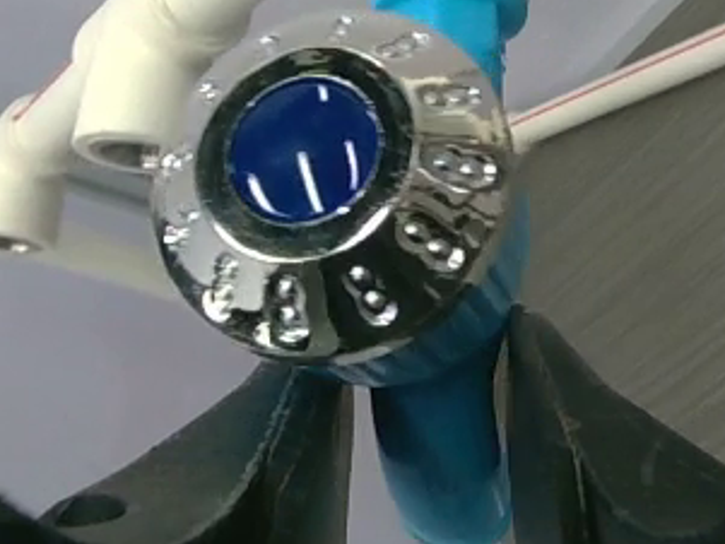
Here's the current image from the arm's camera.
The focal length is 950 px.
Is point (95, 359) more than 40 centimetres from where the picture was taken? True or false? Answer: true
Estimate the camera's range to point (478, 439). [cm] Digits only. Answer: 13
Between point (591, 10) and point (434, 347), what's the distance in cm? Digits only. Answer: 64
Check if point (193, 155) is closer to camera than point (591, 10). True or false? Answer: true
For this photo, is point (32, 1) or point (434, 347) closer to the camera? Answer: point (434, 347)
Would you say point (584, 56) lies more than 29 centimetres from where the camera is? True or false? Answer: true
